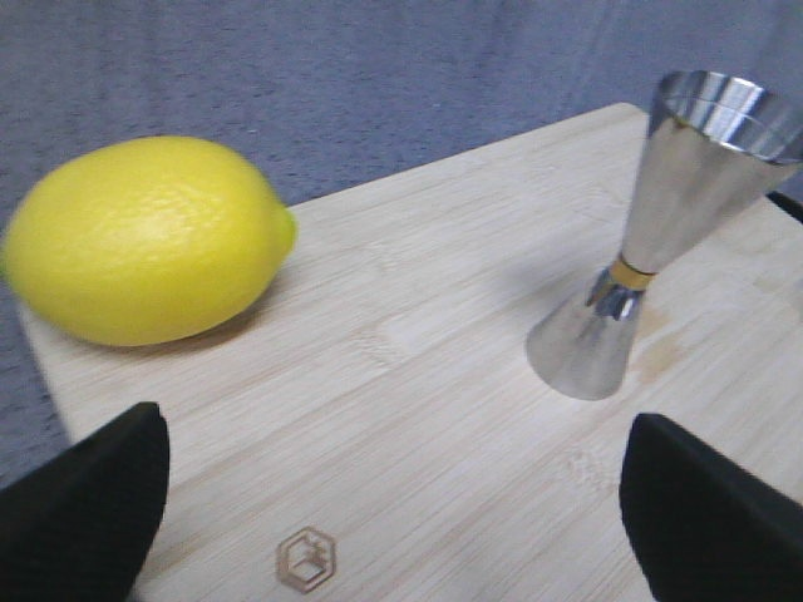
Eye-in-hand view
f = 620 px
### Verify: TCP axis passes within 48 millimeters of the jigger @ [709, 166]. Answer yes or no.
no

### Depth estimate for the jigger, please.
about 165 millimeters

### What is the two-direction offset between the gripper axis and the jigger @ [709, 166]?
right: 83 millimeters, then up: 41 millimeters

